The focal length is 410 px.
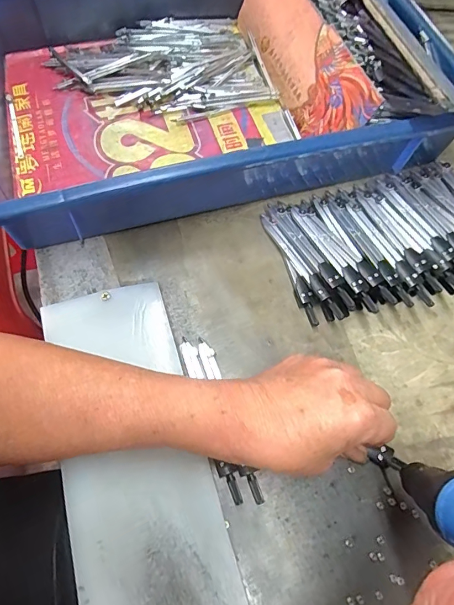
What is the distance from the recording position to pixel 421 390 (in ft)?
1.06

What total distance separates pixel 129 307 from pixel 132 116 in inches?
8.28

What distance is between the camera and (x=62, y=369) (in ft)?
0.79

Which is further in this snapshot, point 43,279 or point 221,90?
point 221,90

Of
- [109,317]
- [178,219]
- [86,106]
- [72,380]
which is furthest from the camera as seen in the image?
[86,106]

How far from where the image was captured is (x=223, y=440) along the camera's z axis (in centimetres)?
23.9

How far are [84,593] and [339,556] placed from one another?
0.16m

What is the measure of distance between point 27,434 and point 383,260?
27.7 cm

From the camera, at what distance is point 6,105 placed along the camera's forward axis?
0.39 m

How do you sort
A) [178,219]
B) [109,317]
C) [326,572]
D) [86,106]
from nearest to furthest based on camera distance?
[326,572], [109,317], [178,219], [86,106]

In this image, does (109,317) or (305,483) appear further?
(109,317)

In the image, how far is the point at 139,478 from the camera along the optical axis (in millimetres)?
272

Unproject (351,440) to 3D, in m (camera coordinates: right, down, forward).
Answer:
(0.069, 0.076, 0.241)

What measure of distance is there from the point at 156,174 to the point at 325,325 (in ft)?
0.58

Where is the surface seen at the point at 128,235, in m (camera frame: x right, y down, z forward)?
(-0.087, -0.060, 0.355)

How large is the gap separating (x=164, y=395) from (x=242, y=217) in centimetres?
19.3

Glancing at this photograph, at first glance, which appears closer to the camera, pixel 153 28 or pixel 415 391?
pixel 415 391

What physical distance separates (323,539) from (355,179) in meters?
0.30

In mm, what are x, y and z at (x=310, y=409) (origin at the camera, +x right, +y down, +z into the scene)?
(47, 60, 243)

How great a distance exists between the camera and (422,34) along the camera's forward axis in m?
0.37

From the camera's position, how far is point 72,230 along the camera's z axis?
324 mm

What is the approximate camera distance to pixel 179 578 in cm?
25.6

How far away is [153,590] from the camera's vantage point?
0.25 meters
